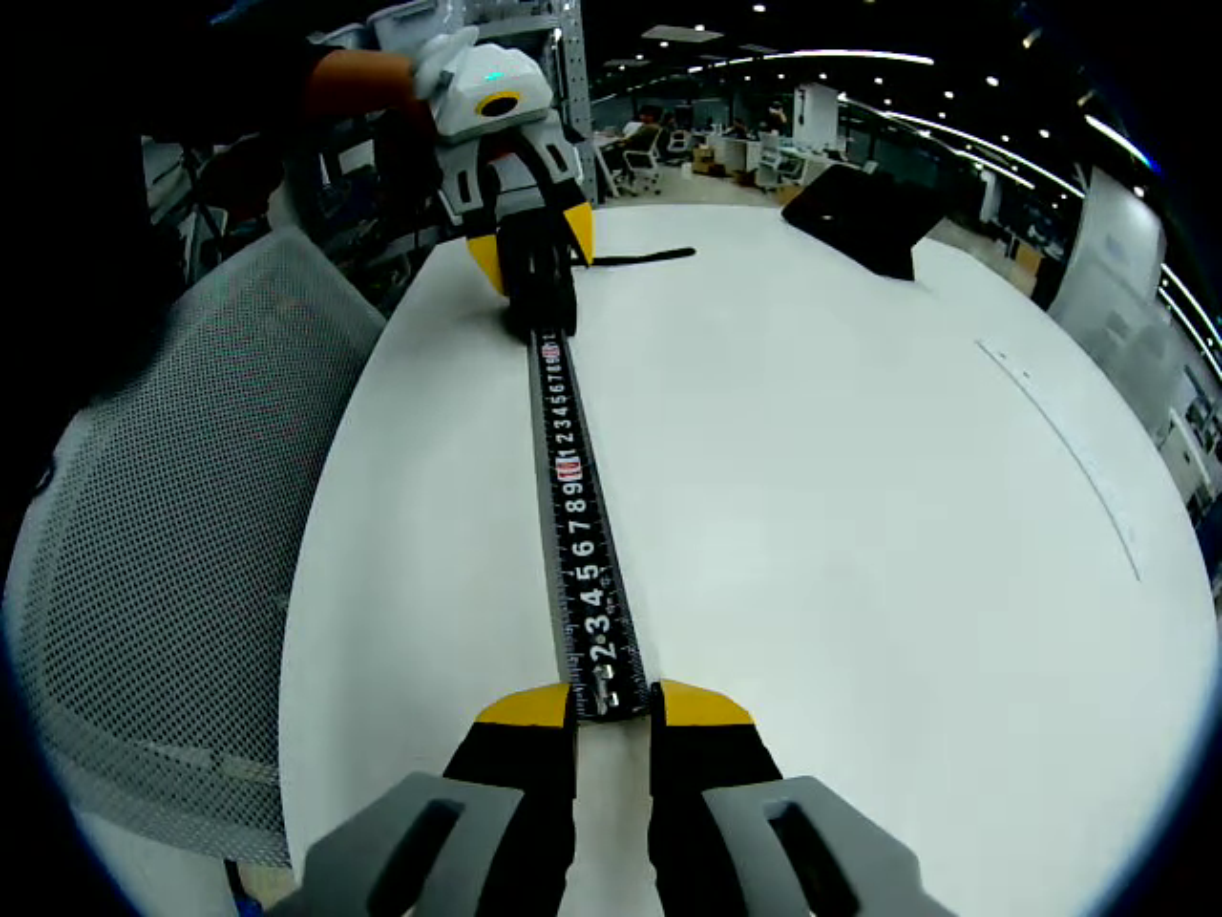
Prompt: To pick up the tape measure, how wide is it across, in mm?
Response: About 26 millimetres.

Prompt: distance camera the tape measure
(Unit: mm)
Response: About 116 millimetres.

